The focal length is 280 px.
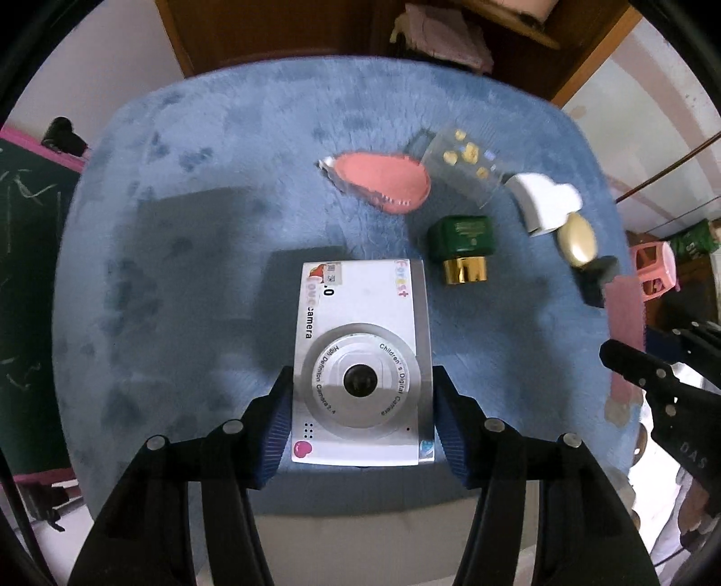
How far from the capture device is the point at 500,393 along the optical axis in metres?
0.179

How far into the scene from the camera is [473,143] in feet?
0.688

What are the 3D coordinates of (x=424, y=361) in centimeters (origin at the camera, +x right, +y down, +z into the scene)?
(2.4, 2.2, 10.1)

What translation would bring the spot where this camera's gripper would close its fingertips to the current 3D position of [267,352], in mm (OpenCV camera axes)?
(-60, -2, 39)

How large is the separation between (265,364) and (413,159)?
18.9 cm

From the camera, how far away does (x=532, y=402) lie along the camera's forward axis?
0.180 metres

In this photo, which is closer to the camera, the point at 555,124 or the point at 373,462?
the point at 373,462

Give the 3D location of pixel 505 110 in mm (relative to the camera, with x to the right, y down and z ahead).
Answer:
(162, -215, 225)

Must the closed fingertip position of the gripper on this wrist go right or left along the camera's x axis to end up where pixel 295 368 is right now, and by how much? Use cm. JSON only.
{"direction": "left", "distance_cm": 2.5}

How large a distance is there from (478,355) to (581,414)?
14.1cm

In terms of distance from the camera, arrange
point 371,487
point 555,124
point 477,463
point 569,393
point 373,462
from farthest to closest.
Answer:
point 555,124 → point 569,393 → point 371,487 → point 373,462 → point 477,463

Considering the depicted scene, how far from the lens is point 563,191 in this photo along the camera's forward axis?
0.639ft

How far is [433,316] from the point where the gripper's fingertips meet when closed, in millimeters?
75

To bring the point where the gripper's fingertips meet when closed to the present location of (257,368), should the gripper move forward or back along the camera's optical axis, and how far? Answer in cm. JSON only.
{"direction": "forward", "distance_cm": 3.6}

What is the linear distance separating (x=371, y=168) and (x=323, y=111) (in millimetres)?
86

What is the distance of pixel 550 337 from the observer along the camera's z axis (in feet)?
0.622

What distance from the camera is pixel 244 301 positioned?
0.172 metres

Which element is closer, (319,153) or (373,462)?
(373,462)

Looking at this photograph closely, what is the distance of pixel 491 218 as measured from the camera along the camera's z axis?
19.9 centimetres

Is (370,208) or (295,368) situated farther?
(370,208)

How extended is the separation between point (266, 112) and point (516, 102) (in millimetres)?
284

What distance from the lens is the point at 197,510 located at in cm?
14.3

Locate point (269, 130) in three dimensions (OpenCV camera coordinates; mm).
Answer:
(-78, -145, 193)

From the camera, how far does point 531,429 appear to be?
17.7 cm

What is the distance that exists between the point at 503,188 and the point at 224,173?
233 mm

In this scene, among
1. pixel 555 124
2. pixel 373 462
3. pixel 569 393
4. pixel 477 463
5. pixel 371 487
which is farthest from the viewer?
pixel 555 124

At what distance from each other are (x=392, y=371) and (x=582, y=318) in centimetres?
21.6
